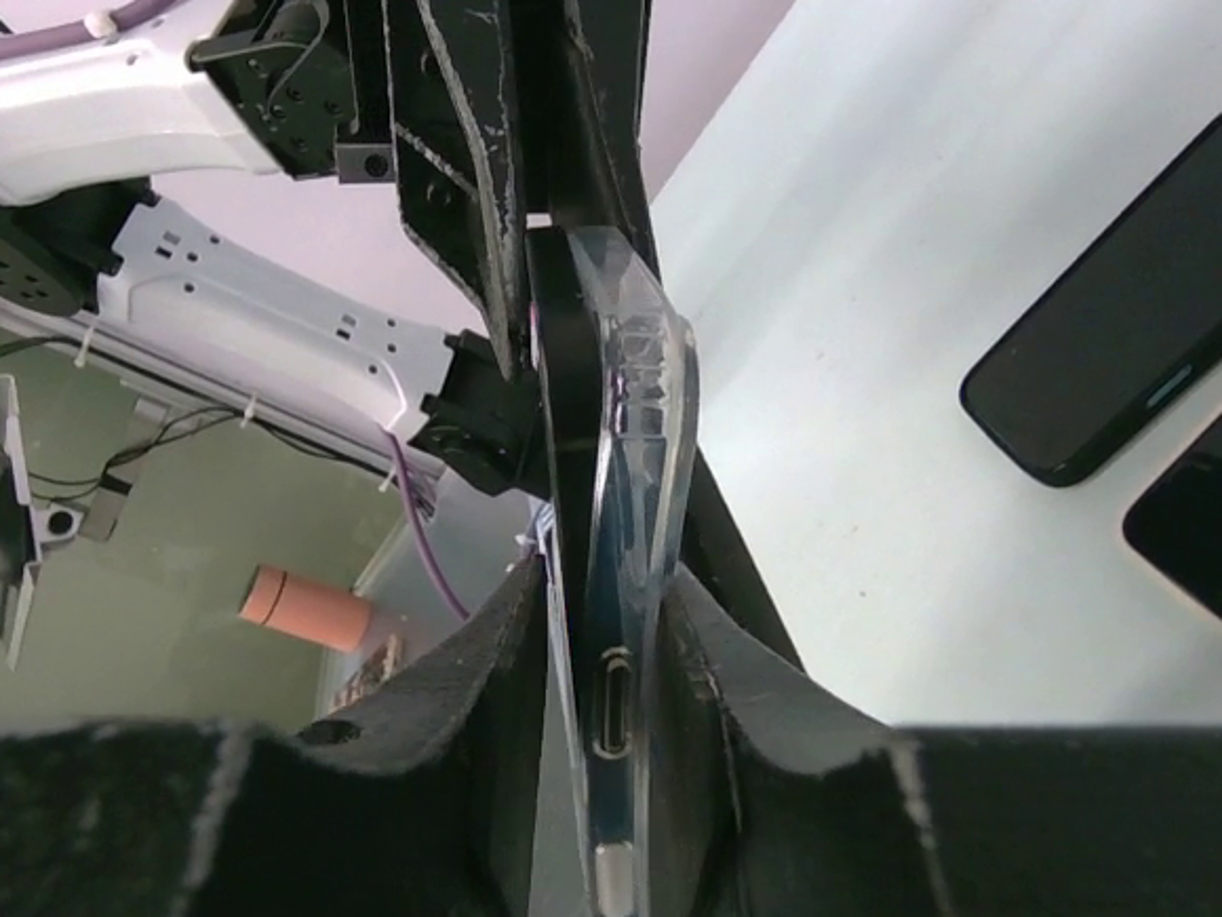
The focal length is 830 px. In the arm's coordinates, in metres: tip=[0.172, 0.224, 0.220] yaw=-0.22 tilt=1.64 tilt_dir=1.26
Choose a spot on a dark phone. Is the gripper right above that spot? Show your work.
Dark phone: pixel (1168, 291)
Spot straight below the gripper: (1158, 837)
Offset right in the image ≈ 0.091 m
Offset up in the image ≈ 0.160 m
Image right, in the arm's axes = (cos(yaw), sin(yaw)) = (cos(-0.22), sin(-0.22)) = (0.976, -0.218)
Image up, in the arm's axes = (-sin(yaw), cos(yaw)) = (0.218, 0.976)
Move = offset right × image right + offset up × image up = 0.091 × (0.976, -0.218) + 0.160 × (0.218, 0.976) = (0.124, 0.136) m
Target = tip + move = (0.172, 0.224) + (0.124, 0.136) = (0.296, 0.360) m
Distance to move = √(0.124² + 0.136²) = 0.184 m
Lined up (within 0.02 m)? 0.184 ≥ 0.02, so no
